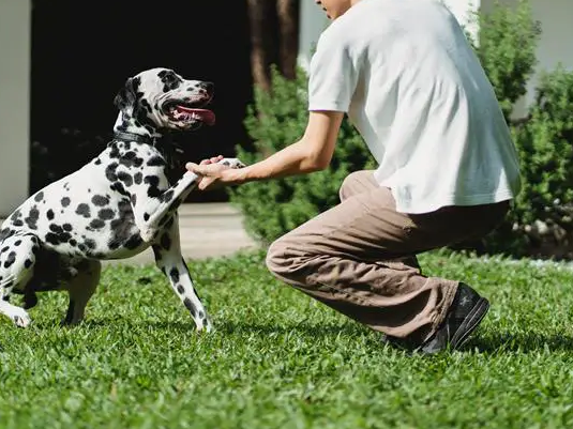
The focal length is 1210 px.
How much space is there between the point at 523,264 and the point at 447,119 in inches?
166

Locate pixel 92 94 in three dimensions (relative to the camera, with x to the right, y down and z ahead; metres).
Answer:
(-2.73, -1.69, 16.95)

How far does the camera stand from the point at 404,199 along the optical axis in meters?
4.94

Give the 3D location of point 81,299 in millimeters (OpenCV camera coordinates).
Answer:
(-1051, 434, 6220)

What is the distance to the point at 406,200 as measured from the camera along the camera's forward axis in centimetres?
494

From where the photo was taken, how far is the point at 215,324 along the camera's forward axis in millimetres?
6139

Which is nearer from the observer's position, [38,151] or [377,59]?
[377,59]

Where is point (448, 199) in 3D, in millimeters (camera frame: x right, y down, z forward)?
(650, -60, 4849)

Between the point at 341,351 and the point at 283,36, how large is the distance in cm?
1252

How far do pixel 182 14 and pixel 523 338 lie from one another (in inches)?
538

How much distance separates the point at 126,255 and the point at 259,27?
39.8 feet

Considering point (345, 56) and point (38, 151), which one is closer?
point (345, 56)

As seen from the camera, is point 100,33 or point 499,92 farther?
point 100,33

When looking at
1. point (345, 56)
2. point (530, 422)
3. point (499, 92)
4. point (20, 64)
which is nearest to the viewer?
point (530, 422)

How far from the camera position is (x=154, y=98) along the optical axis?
18.2 ft

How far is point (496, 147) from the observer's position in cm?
500

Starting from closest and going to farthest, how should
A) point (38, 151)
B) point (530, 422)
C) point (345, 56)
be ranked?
point (530, 422) < point (345, 56) < point (38, 151)

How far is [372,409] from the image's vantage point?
3.98 meters

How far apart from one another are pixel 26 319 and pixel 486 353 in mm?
2280

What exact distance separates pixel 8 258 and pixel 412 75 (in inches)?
87.3

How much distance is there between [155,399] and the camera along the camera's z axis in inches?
166

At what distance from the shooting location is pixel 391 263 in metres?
5.43

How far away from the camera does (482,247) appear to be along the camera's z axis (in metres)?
9.75
